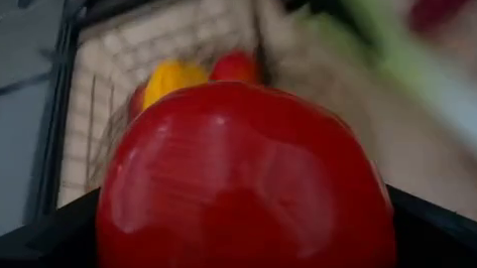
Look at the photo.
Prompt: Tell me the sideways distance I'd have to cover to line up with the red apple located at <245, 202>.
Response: Left: 0.5cm.

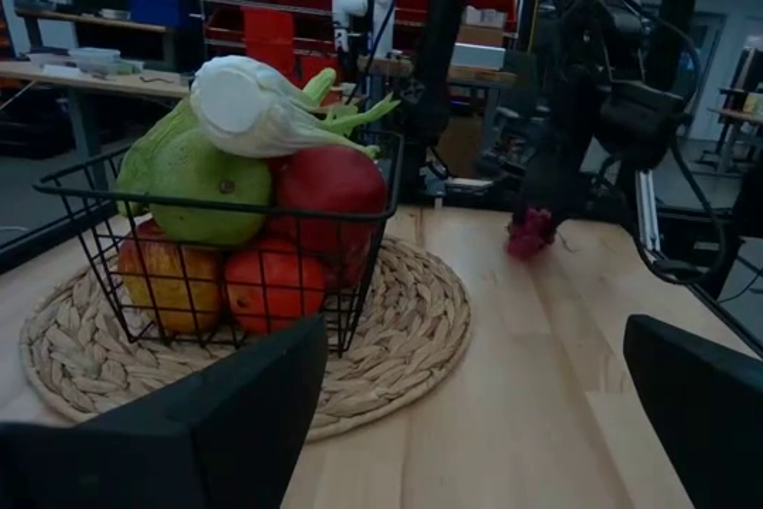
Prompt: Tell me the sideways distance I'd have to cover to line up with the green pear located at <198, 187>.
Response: Left: 15.9cm.

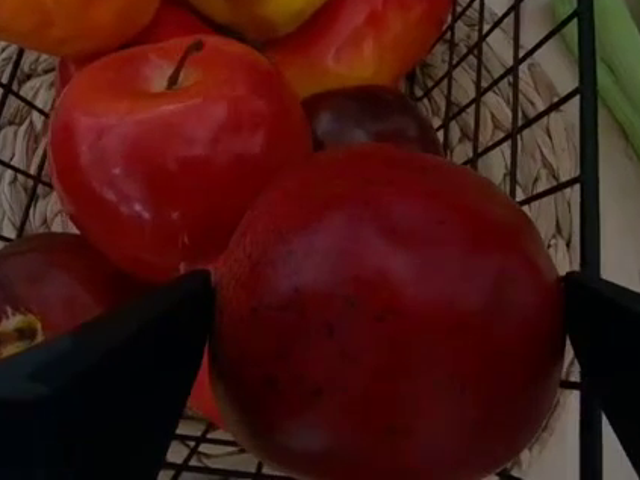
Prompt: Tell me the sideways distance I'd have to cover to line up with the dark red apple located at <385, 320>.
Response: Left: 0.4cm.

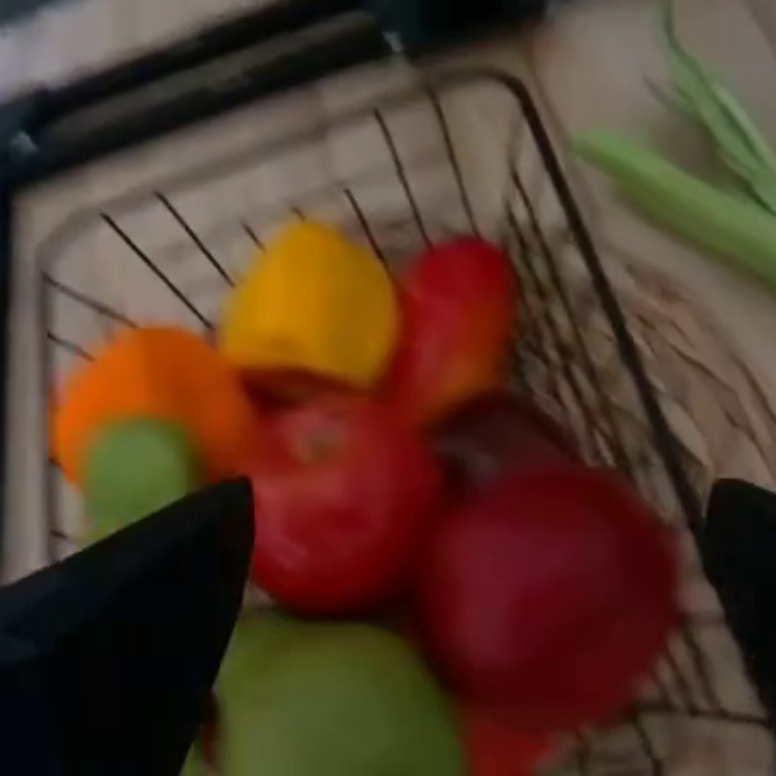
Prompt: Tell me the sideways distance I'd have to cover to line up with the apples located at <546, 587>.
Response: Right: 2.1cm.

